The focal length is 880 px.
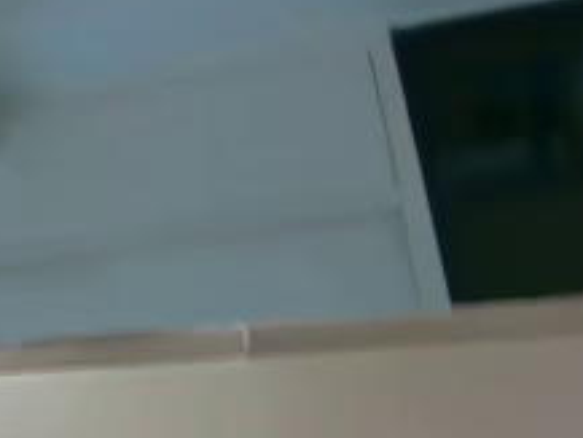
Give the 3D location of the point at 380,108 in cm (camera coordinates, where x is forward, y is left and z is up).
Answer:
(289.2, -26.5, 35.4)

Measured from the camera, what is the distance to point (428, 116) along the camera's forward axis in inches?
110.61

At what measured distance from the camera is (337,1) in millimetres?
2801

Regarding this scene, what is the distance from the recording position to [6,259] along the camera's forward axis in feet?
8.97

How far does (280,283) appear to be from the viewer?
2.70m

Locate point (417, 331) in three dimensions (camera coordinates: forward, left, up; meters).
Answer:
(0.851, -0.111, -0.104)

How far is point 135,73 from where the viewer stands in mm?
2955

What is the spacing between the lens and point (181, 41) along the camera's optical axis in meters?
2.85

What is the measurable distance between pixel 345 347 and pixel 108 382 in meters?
0.23

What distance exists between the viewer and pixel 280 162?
111.60 inches

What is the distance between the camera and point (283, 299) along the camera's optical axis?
8.792ft

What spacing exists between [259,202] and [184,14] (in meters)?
0.64

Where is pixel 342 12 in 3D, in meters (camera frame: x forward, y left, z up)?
(2.841, -0.147, 0.658)

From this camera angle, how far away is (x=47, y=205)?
2.79m
